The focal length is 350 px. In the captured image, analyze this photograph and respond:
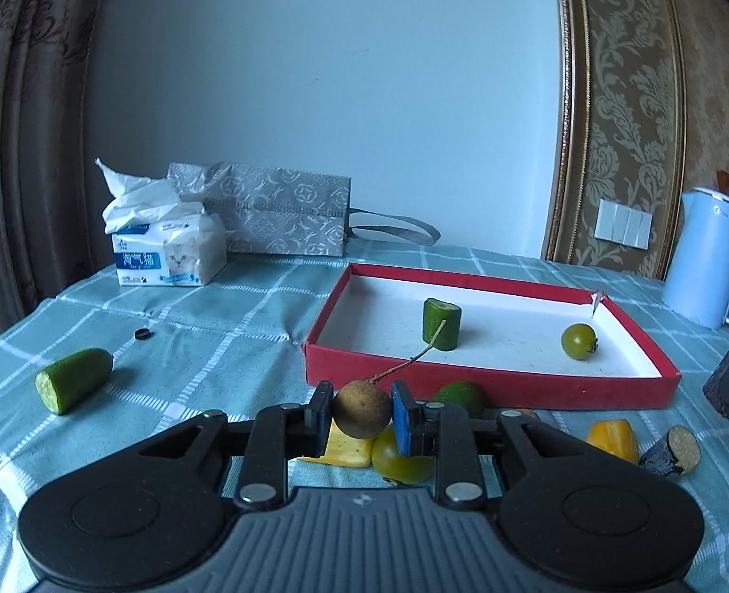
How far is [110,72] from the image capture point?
65.1 centimetres

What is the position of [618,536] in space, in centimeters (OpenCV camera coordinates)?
(4.4, 4.1, 3.8)

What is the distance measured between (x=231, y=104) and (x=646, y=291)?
0.981 m

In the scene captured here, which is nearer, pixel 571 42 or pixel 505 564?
pixel 505 564

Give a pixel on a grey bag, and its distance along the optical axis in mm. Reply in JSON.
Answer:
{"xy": [272, 213], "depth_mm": 491}

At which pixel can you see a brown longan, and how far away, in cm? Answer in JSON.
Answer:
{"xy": [362, 408], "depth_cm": 12.8}

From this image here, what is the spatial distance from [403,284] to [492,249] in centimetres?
48.0

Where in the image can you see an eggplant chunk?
(673, 451)

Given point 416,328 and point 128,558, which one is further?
point 416,328

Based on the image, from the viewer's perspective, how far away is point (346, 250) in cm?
55.2

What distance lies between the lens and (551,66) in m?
0.572

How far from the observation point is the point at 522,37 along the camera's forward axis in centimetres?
58.7

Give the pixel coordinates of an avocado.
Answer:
[459, 397]

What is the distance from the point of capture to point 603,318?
0.352m

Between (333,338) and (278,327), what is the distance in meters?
0.056

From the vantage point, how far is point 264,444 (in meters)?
0.077

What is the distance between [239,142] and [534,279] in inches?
27.37

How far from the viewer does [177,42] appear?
0.634m

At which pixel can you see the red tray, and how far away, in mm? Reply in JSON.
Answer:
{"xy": [488, 385], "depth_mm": 217}

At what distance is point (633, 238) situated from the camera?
0.652 meters

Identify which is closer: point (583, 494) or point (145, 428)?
point (583, 494)

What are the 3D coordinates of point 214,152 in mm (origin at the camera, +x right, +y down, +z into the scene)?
(-364, -351, 750)

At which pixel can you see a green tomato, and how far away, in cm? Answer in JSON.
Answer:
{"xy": [578, 341], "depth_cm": 27.9}
